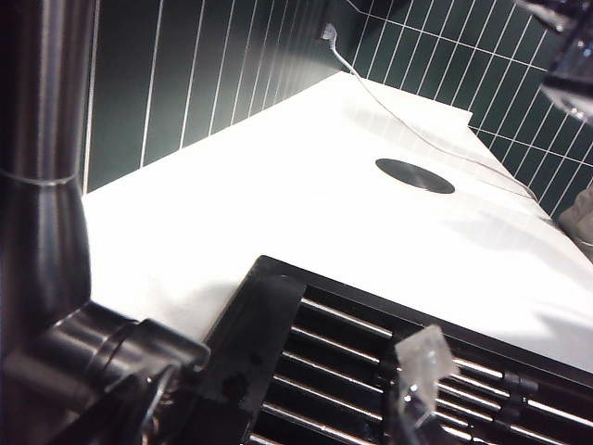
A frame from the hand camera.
1. The ribbed drainer seen at (371, 370) within 50 cm of the fingers' ends?
yes
